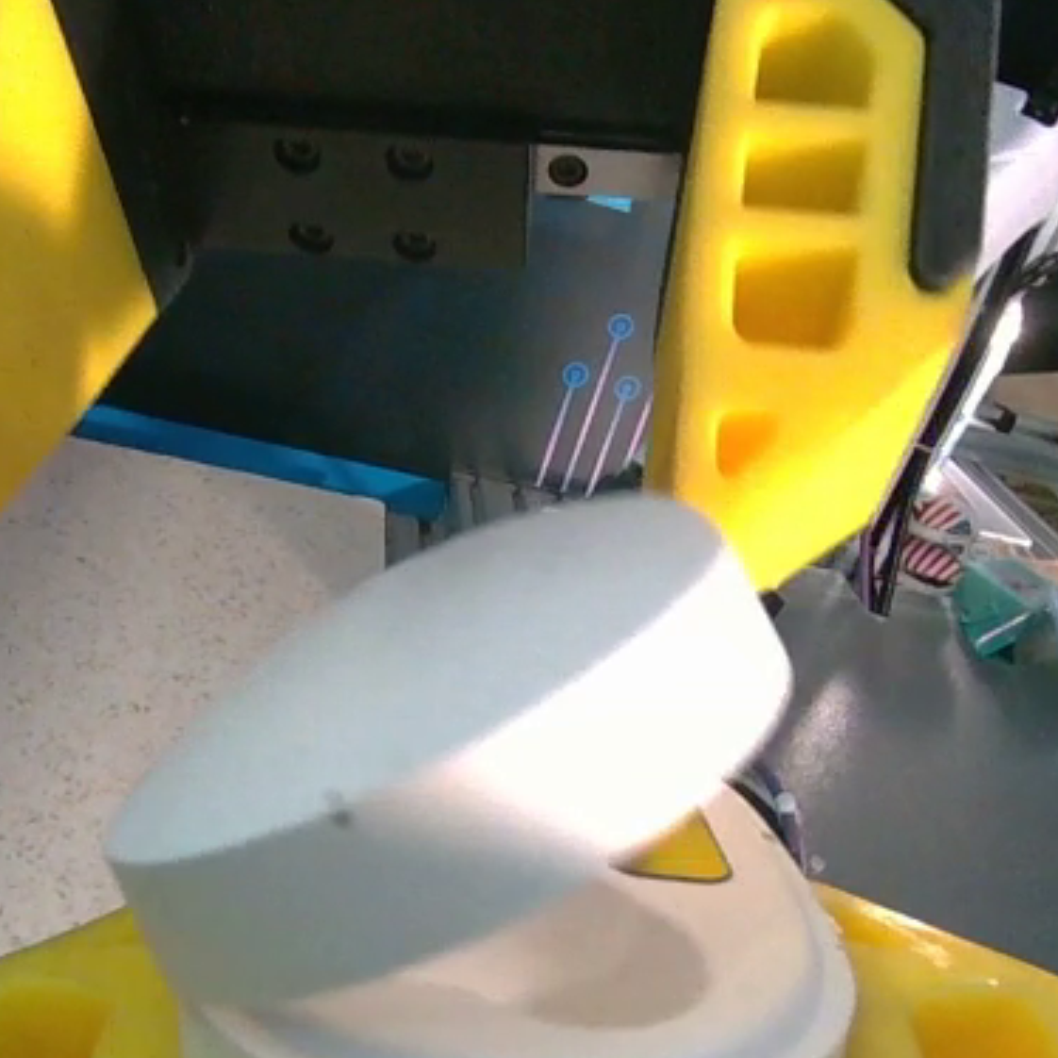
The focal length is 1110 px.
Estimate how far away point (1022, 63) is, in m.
0.38
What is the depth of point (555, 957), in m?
0.06
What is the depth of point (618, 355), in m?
0.72
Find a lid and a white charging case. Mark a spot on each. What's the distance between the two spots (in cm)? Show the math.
Lid: pixel (555, 680), depth ≈ 5.3 cm
White charging case: pixel (454, 1019), depth ≈ 5.6 cm
Gap in the image plane ≈ 1.8 cm
Depth gap = 5.6 - 5.3 = 0.3 cm
Straight-line distance = √(gap in the image plane² + depth gap²) = √(1.8² + 0.3²) = 1.8 cm
